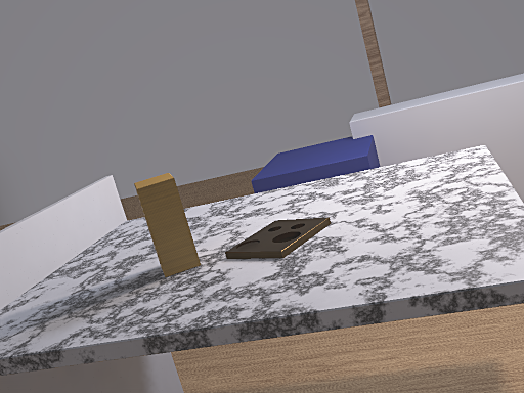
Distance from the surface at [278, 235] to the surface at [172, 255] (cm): 20.1 cm
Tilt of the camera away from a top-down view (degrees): 78 deg
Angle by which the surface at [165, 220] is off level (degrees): 90 deg
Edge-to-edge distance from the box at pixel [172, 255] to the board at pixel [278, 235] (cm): 5.0 cm
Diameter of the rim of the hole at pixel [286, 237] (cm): 5.4 cm
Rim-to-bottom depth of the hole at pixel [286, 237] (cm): 1.0 cm
